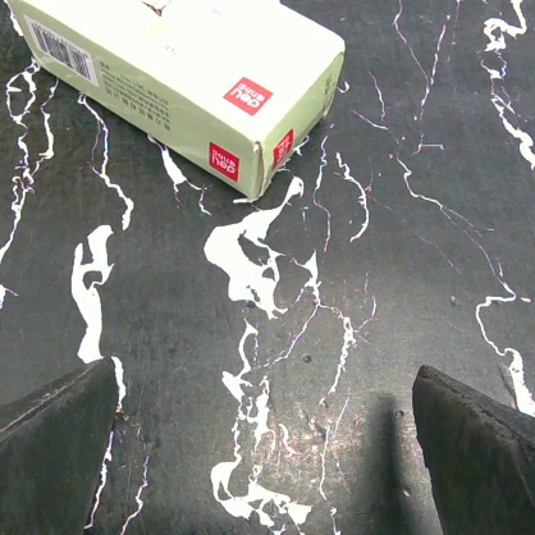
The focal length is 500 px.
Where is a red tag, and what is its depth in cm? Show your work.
Pixel: (246, 95)
Edge pixels: (234, 86), (263, 106)
Apparent size = √((263 - 234)² + (106 - 86)²) = 35 px
Actual size ≈ 1.2 cm
Distance from the camera = focal length · actual size / apparent size = 500 · 1.2 / 35 = 17.1 cm
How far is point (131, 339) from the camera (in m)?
0.164
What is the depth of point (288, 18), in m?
0.176
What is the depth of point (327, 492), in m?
0.150
